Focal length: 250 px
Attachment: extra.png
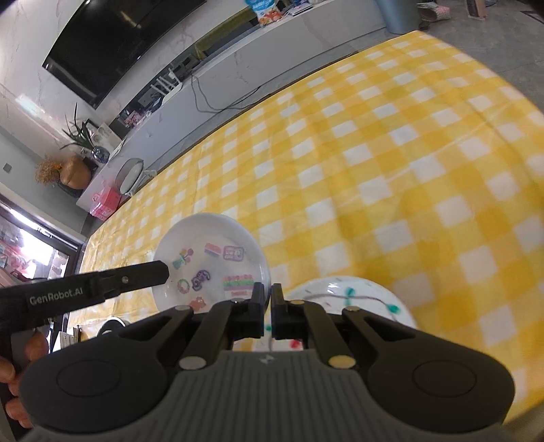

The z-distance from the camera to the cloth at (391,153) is 26.3 centimetres.
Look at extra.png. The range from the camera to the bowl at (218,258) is 16.6 centimetres.
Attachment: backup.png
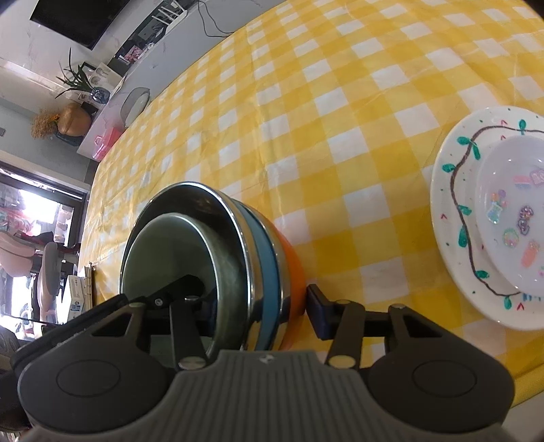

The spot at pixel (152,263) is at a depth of 15.3 centimetres.
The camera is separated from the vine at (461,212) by 12.0 centimetres.
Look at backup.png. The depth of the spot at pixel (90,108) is 179.4 centimetres.
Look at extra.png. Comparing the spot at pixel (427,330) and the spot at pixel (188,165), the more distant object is the spot at pixel (188,165).
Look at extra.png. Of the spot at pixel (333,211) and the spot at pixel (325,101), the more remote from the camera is the spot at pixel (325,101).
